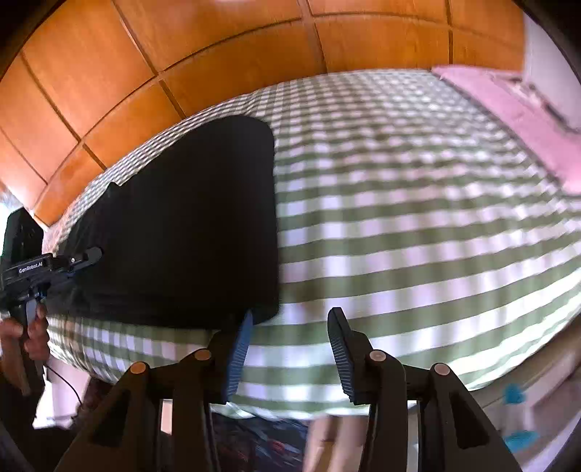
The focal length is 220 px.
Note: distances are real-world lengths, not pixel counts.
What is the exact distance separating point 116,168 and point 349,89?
64.7 cm

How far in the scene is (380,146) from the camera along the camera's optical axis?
21.7 centimetres

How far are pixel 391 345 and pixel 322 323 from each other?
0.05 metres

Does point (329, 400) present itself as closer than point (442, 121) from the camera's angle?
Yes

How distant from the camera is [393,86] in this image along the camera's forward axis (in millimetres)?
310

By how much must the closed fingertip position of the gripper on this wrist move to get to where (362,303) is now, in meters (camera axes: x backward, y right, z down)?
(-0.012, 0.049, -0.002)

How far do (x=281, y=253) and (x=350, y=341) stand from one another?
10.4 centimetres

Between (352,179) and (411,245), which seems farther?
(352,179)

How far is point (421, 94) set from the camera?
0.28m

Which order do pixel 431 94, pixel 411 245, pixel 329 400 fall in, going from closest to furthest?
1. pixel 329 400
2. pixel 411 245
3. pixel 431 94

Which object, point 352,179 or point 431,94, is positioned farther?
point 431,94

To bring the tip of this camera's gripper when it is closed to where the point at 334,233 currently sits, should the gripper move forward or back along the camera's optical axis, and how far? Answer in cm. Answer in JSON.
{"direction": "forward", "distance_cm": 4.2}

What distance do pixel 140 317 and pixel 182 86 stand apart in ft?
1.80

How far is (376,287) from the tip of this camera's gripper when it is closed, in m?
0.06

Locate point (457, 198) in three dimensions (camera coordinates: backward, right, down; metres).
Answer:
(-0.160, 0.156, -0.049)

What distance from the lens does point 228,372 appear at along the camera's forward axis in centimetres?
6.9

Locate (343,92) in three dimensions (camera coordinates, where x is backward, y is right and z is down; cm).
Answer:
(-32.0, 9.8, -28.3)

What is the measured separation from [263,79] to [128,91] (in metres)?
0.38

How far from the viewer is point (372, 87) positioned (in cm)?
31.8

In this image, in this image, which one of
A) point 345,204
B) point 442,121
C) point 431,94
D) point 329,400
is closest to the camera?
point 329,400

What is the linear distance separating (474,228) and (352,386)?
0.17 metres

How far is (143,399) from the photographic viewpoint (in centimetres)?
4.8

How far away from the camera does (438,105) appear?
25.5cm

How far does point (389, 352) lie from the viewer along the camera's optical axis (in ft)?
0.39

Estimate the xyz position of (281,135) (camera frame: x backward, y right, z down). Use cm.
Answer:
(-27.5, -0.9, -15.6)

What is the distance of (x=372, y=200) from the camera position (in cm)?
18.0

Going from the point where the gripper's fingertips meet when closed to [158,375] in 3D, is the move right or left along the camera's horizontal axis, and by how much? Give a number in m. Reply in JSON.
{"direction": "left", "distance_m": 0.050}
